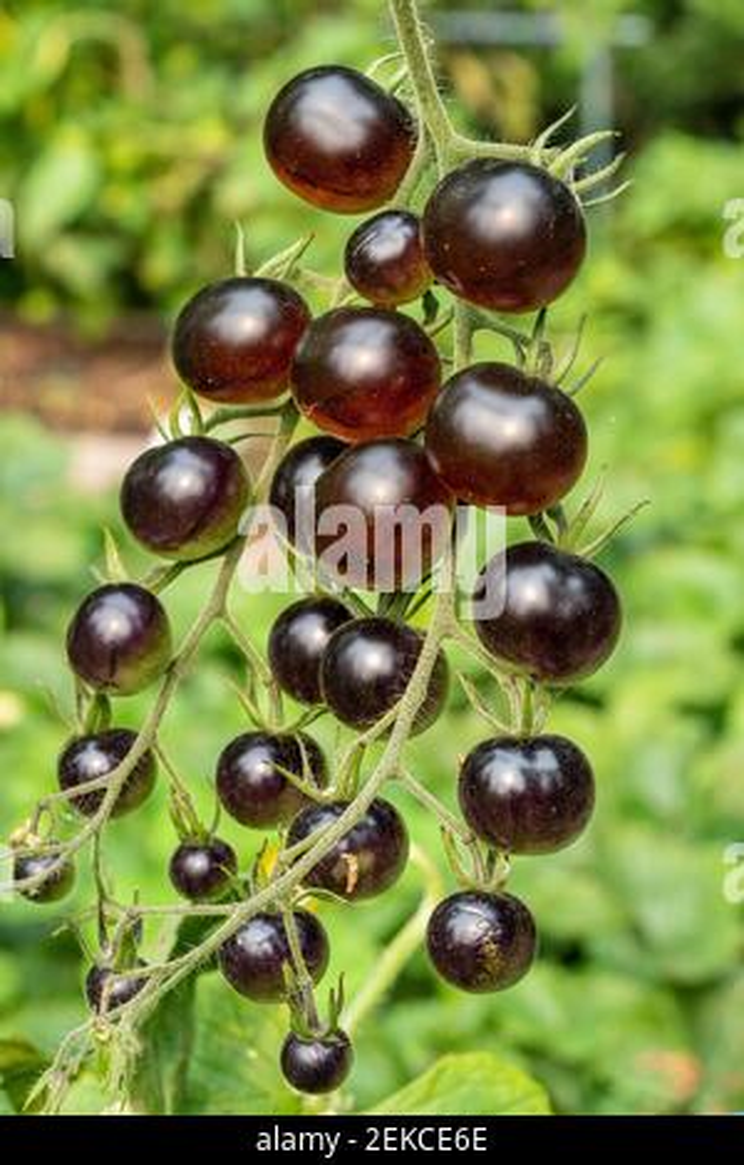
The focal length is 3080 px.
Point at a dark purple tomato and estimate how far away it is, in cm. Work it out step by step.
Pixel: (504, 234)
Edge pixels: (427, 204), (579, 263)
Size in pixels = sqrt((579 - 427)^2 + (263 - 204)^2) = 163 px
Real size ≈ 2.9 cm
Depth = focal length * real size / size in pixels = 3080 * 2.9 / 163 = 54.8 cm
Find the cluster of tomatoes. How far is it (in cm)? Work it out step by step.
Pixel: (368, 469)
Edge pixels: (308, 1086), (405, 112)
Size in pixels = sqrt((405 - 308)^2 + (1086 - 112)^2) = 979 px
Real size ≈ 18.3 cm
Depth = focal length * real size / size in pixels = 3080 * 18.3 / 979 = 57.6 cm
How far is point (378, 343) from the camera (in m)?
0.562
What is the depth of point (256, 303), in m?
0.598
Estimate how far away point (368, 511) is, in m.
0.556
